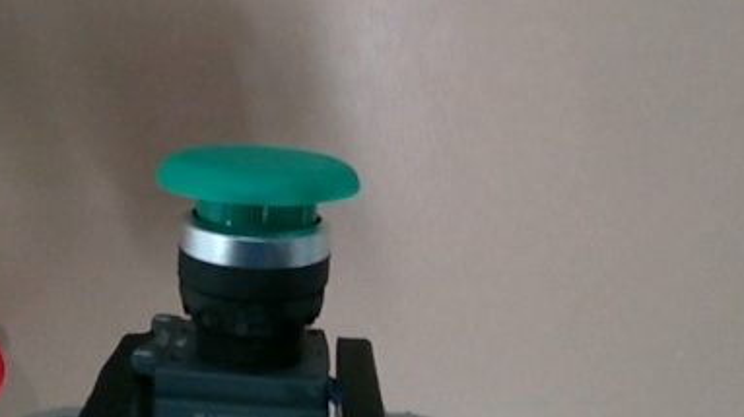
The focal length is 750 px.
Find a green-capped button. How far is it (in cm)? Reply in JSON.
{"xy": [249, 189], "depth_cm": 13.0}
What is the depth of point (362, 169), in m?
0.266
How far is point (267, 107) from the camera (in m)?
0.259
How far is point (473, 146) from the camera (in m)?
0.267
